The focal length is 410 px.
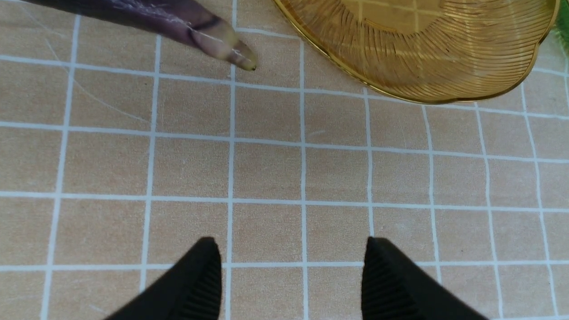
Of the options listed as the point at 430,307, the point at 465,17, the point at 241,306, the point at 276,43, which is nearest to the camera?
the point at 430,307

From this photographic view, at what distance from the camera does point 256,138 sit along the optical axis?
265 millimetres

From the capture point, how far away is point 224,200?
0.824 feet

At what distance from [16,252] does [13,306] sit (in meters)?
0.027

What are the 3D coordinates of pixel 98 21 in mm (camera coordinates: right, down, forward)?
(-115, -86, 255)

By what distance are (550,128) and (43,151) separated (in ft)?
1.216

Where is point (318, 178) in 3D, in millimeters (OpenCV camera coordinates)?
(22, 12, 271)

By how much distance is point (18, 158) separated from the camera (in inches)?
8.89

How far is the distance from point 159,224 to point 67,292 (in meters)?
0.057

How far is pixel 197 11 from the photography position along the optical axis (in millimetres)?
249

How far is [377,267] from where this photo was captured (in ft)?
0.338

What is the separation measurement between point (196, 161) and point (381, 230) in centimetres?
13.1

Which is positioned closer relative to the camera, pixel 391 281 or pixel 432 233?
pixel 391 281

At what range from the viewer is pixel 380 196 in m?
0.281

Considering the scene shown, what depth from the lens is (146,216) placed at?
0.236m

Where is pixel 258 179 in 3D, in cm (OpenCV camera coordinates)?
(-1.6, 1.3, 26.0)

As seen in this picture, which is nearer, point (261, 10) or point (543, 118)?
point (261, 10)

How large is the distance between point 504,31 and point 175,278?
0.334 m

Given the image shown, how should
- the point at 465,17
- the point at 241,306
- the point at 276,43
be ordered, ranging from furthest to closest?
the point at 465,17 > the point at 276,43 > the point at 241,306

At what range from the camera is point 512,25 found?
325 mm

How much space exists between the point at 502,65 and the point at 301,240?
201 mm

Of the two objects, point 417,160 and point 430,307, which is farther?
point 417,160

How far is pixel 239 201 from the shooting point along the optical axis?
9.98 inches
